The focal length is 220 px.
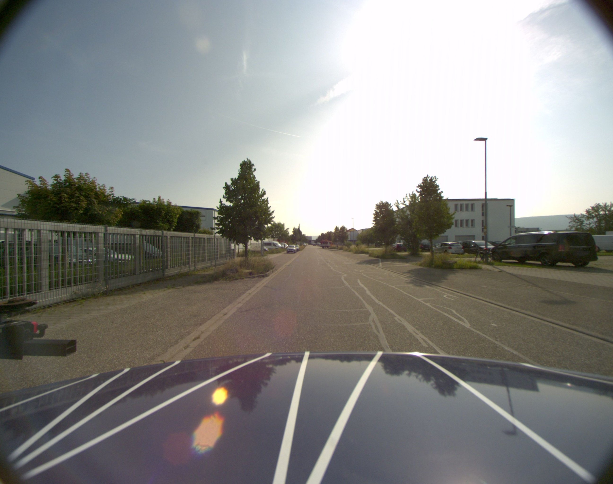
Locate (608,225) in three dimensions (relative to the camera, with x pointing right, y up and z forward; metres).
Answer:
(61.26, 3.82, 43.90)

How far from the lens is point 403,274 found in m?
11.6

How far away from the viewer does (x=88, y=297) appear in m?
6.07

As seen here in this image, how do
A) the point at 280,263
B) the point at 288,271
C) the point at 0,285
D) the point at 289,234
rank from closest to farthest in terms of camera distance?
1. the point at 0,285
2. the point at 288,271
3. the point at 280,263
4. the point at 289,234

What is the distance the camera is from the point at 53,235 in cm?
531

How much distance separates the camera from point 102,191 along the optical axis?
304 inches

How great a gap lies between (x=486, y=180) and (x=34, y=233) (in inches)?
796

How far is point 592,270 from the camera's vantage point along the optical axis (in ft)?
35.8

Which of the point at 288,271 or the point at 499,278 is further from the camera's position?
the point at 288,271

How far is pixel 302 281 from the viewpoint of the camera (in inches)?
377

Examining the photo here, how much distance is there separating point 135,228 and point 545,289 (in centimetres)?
1627

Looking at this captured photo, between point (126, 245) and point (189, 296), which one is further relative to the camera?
point (126, 245)

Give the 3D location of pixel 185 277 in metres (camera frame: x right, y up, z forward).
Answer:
(-5.85, -1.56, 10.25)

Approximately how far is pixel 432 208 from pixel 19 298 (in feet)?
57.7

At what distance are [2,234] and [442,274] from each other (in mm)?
14799

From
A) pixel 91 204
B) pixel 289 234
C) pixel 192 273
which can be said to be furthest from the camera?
pixel 289 234

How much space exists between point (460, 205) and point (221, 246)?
1754 inches

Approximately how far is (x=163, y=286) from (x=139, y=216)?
3901 millimetres

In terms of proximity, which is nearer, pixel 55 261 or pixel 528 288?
pixel 55 261

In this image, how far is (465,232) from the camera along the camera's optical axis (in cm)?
4127

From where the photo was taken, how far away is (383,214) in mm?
22502

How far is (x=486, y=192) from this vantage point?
45.3 feet

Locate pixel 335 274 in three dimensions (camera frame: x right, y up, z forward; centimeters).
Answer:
(146, -161, 1143)
